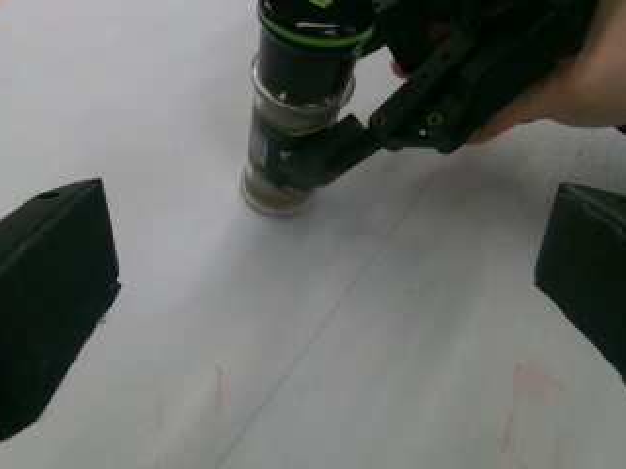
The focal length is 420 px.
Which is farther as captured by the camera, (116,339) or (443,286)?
(443,286)

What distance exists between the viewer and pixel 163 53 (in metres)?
0.275

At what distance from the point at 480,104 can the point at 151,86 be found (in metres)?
0.194

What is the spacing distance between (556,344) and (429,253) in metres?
0.076

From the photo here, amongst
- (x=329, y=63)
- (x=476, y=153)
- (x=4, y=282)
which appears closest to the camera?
(x=4, y=282)

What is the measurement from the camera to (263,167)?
194mm

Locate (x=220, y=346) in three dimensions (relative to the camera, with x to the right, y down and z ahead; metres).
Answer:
(-0.040, 0.049, 0.182)

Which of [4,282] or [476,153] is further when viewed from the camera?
[476,153]

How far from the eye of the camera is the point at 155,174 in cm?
22.3

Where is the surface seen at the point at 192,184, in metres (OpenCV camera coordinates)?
(-0.064, -0.027, 0.224)

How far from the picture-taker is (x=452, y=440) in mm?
180

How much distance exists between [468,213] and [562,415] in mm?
112

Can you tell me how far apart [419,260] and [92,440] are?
0.551ft

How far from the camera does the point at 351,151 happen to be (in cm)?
17.4

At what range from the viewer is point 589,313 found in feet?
0.248

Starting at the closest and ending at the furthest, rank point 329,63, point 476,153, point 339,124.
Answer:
point 329,63, point 339,124, point 476,153

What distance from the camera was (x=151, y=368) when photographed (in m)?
0.171

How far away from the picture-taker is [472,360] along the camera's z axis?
0.201 meters

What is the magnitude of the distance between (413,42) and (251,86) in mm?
115

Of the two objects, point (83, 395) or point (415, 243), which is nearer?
point (83, 395)

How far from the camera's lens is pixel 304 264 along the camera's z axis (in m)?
0.211

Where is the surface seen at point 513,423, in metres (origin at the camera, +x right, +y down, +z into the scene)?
(0.089, 0.084, 0.189)

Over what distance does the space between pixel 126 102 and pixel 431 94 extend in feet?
0.587
